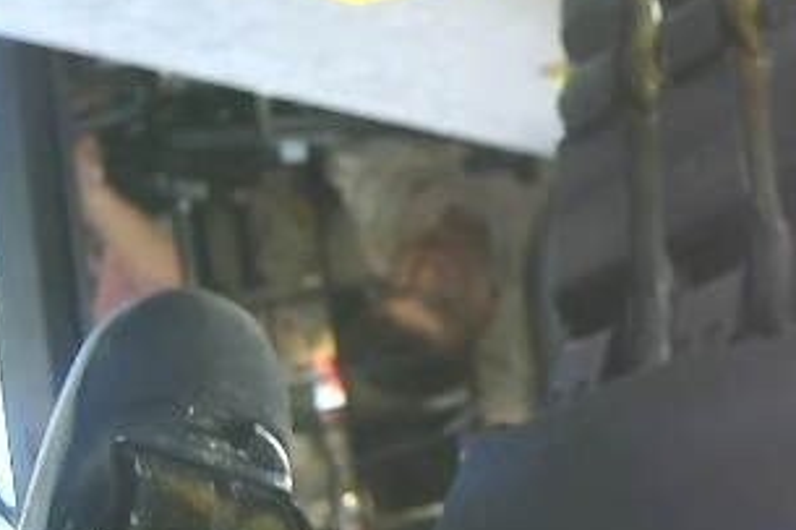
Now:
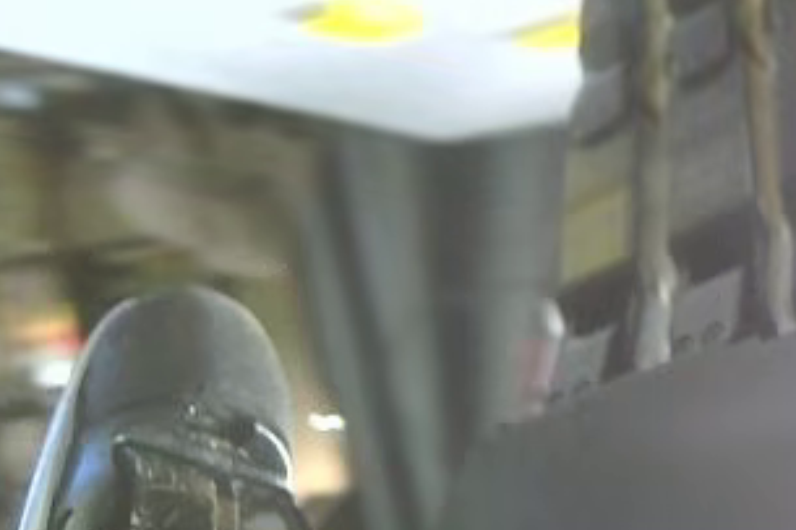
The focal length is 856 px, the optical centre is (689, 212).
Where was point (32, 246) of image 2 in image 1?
[306, 283]
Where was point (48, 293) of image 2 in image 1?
[316, 324]
